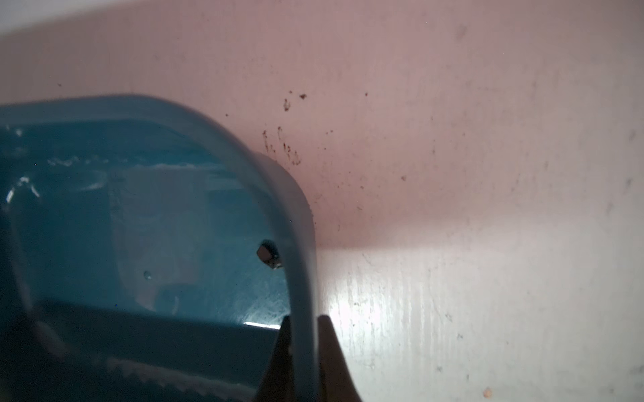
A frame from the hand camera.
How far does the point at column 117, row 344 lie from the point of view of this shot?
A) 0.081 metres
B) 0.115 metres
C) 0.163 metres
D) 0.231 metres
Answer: C) 0.163 metres
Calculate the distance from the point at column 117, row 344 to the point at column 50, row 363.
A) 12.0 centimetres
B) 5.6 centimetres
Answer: B) 5.6 centimetres
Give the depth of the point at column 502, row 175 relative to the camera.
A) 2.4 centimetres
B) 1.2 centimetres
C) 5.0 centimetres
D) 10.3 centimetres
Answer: D) 10.3 centimetres
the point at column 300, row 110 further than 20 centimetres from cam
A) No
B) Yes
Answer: A) No
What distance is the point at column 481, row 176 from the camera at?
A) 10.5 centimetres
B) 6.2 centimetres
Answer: A) 10.5 centimetres
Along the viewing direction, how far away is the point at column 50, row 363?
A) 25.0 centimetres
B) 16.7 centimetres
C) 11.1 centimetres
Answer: B) 16.7 centimetres
